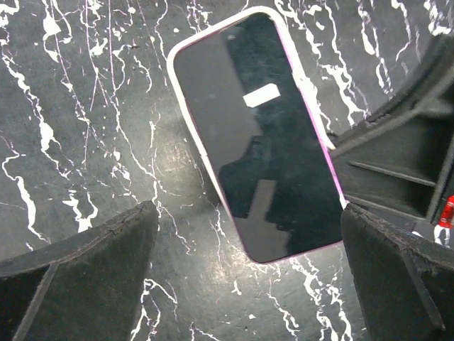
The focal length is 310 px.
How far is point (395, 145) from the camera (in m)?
0.174
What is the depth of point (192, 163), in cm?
32.2
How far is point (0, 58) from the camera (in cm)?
29.2
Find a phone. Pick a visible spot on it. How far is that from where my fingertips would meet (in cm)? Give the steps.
Where the fingertips would meet: pixel (248, 210), depth ≈ 14.9 cm
Phone: pixel (237, 74), depth ≈ 18.3 cm
Ahead = object depth − fingertip depth = 18.3 − 14.9 = 3.4 cm
Right of the fingertips ≈ -0.7 cm
Down from the fingertips ≈ -7.6 cm
Distance = √(ahead² + right² + down²) = √(3.4² + (-0.7)² + (-7.6)²) = 8.4 cm
